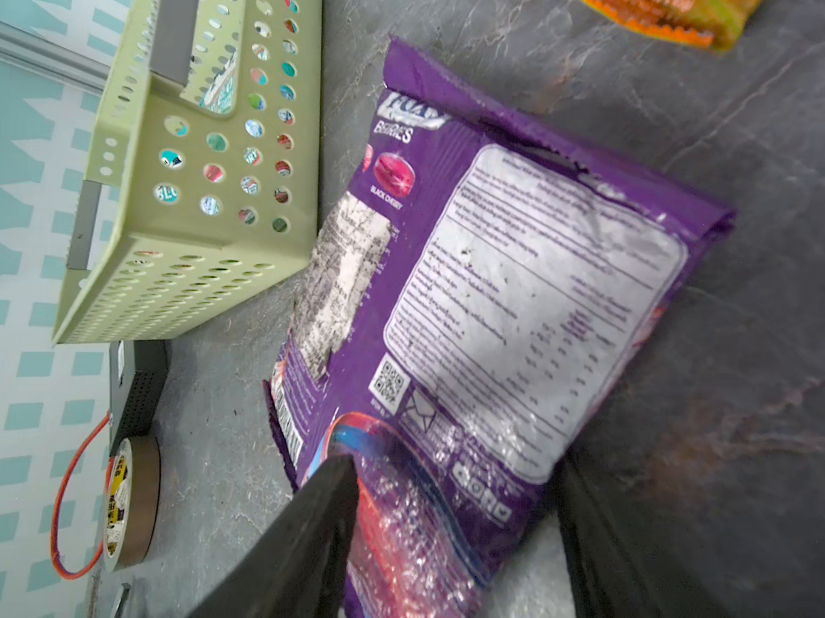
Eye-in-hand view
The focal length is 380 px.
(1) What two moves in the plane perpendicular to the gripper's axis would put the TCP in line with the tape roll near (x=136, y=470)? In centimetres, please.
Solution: Left by 27.9 cm, then down by 20.7 cm
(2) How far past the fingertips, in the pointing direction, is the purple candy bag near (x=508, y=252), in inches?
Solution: 1.2 in
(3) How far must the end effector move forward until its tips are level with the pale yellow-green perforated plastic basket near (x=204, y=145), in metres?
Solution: 0.110 m
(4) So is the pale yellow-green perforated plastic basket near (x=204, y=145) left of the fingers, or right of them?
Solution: Left
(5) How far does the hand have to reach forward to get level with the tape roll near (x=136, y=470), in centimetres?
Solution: 15.7 cm
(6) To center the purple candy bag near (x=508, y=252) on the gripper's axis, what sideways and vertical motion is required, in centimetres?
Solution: Right by 1.3 cm, then up by 4.6 cm
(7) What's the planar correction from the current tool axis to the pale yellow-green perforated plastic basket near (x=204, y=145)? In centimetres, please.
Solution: Left by 11.3 cm, then up by 5.7 cm
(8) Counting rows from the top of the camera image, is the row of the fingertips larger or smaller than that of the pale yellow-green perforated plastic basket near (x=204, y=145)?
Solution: Larger
